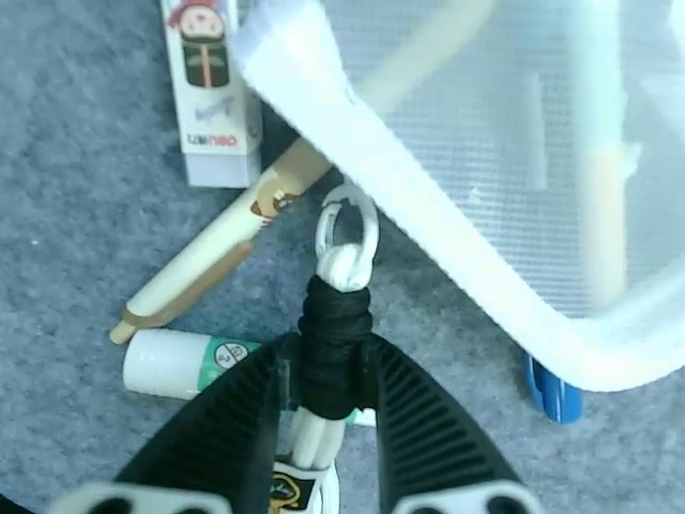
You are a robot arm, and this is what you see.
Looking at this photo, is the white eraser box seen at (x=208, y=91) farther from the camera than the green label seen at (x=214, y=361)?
no
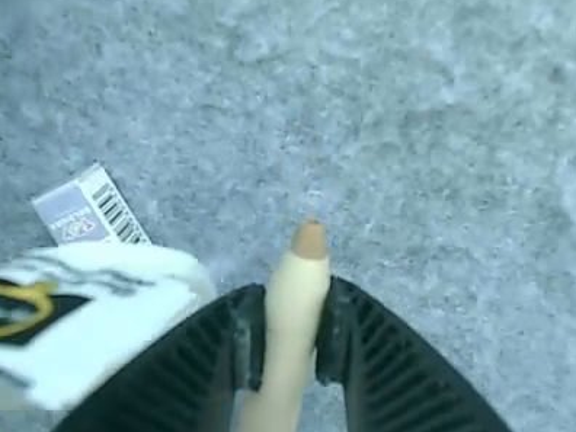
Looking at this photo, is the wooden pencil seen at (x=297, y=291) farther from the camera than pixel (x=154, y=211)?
no
